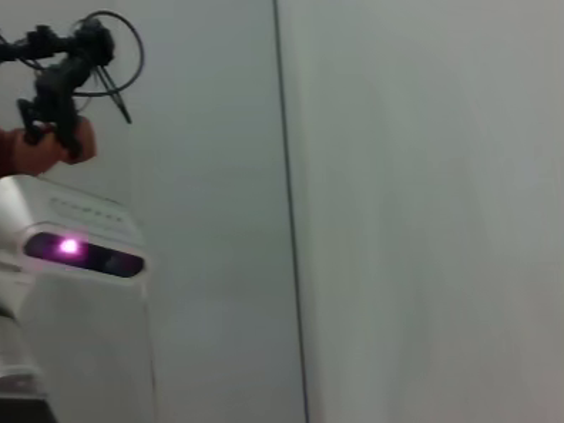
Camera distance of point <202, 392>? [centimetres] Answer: 177.9
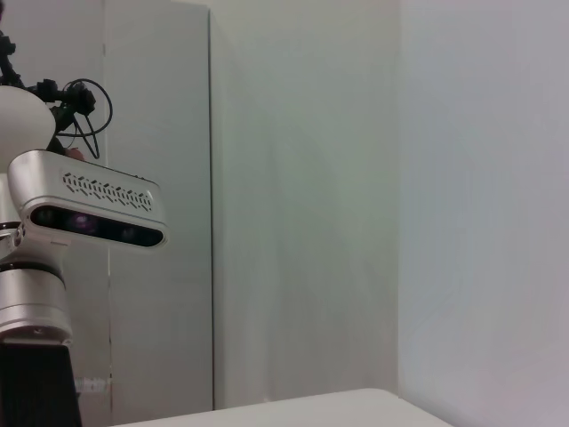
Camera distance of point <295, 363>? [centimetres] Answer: 128.5
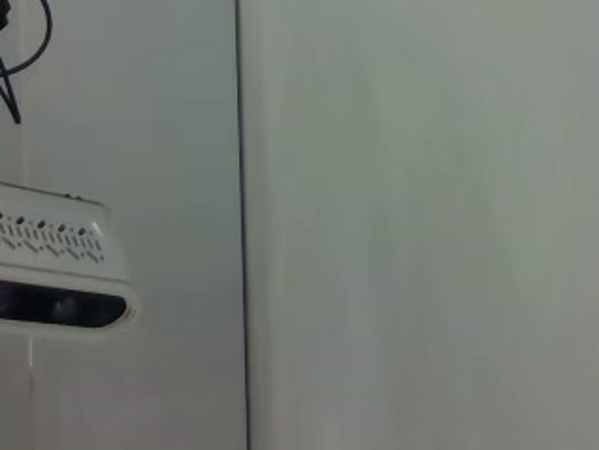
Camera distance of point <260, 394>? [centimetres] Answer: 174.2
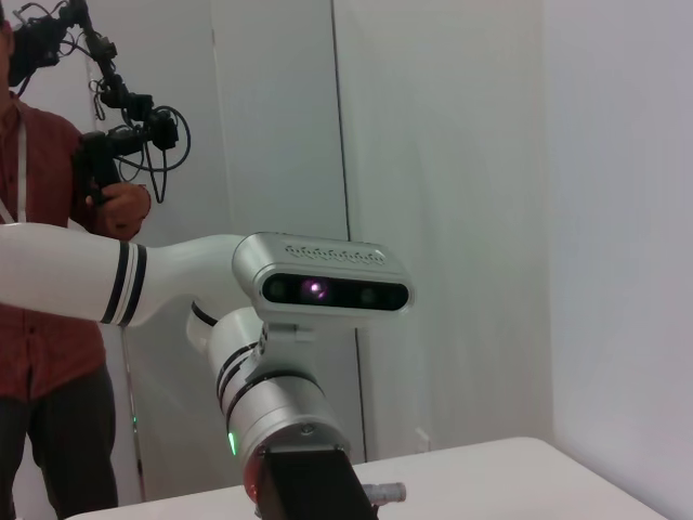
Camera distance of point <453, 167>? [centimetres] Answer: 130.5
